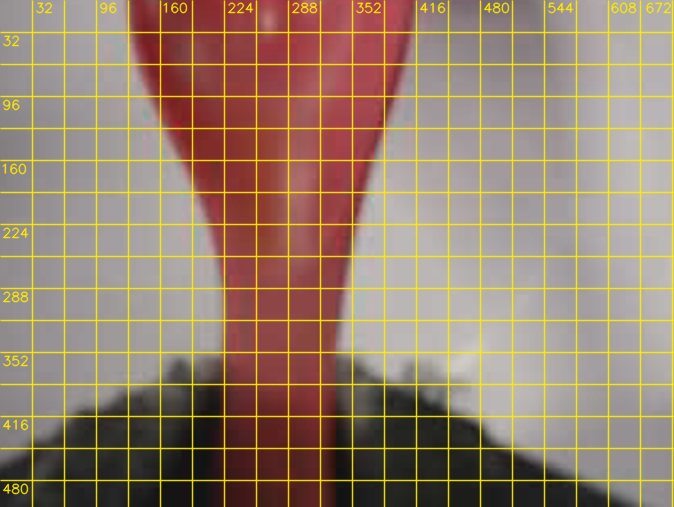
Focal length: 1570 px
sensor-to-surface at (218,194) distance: 170 mm
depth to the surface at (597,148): 226 mm
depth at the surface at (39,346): 237 mm
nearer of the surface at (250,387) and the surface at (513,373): the surface at (250,387)
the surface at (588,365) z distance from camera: 218 mm
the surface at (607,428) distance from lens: 209 mm
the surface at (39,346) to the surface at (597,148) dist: 88 mm
